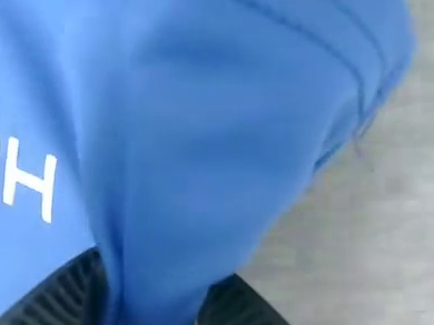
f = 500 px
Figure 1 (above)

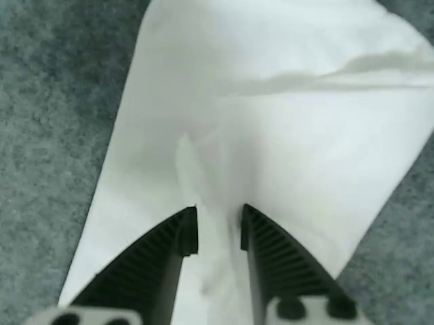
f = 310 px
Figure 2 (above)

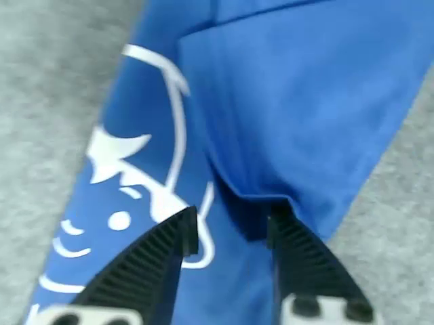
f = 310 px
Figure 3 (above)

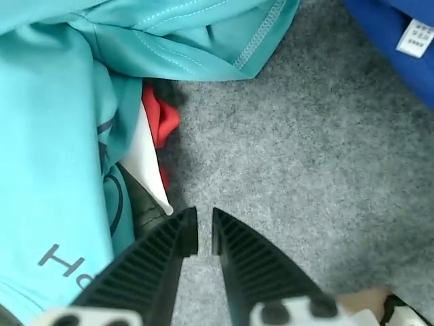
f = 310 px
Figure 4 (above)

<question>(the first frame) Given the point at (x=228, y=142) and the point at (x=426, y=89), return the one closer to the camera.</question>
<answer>the point at (x=228, y=142)</answer>
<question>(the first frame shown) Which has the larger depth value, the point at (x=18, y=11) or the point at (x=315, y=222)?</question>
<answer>the point at (x=315, y=222)</answer>
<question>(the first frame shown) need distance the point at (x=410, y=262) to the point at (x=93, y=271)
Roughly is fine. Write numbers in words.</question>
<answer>five inches</answer>
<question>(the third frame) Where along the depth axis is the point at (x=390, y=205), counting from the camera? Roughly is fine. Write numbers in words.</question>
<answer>five inches</answer>
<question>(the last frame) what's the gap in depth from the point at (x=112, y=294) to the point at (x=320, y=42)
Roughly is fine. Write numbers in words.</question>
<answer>four inches</answer>
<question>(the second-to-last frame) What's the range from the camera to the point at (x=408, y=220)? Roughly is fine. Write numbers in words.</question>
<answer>five inches</answer>
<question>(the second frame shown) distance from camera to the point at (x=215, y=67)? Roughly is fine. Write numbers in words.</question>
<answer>five inches</answer>
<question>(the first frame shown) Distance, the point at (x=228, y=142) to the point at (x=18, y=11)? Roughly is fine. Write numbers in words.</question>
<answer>three inches</answer>
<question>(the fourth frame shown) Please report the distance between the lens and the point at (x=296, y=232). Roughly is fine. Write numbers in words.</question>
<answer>eight inches</answer>
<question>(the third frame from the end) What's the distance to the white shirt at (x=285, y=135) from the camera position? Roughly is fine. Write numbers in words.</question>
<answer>five inches</answer>
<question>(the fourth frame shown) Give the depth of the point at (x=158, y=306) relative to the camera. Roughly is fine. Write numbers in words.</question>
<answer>three inches</answer>
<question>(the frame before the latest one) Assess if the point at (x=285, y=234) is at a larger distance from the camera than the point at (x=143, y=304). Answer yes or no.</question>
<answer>yes</answer>
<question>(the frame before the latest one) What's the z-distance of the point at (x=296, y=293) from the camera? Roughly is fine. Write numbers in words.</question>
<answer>three inches</answer>
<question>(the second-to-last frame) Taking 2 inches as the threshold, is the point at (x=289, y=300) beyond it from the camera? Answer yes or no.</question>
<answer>yes</answer>
